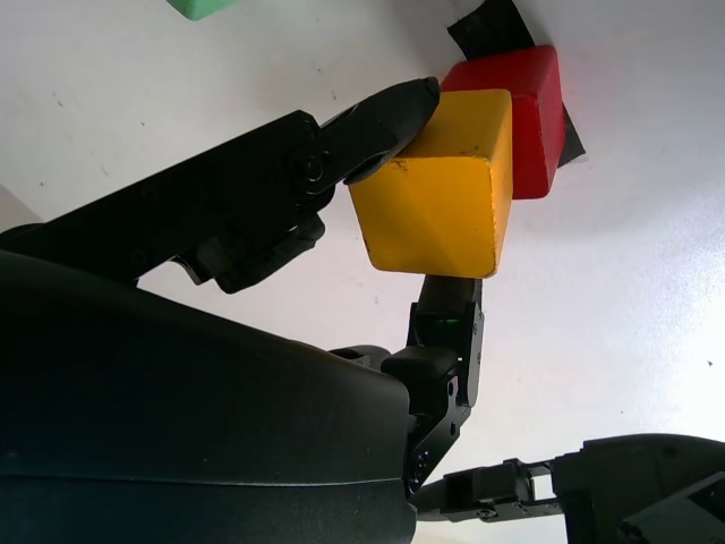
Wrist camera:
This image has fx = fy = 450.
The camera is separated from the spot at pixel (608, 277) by 26.1 centimeters.
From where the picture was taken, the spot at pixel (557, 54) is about 19.1 centimeters away.
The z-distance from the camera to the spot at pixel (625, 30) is 17.6 centimeters.
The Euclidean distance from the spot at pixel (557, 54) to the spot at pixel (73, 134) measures 38.9 centimeters.
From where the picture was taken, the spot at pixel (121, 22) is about 27.5 centimeters away.
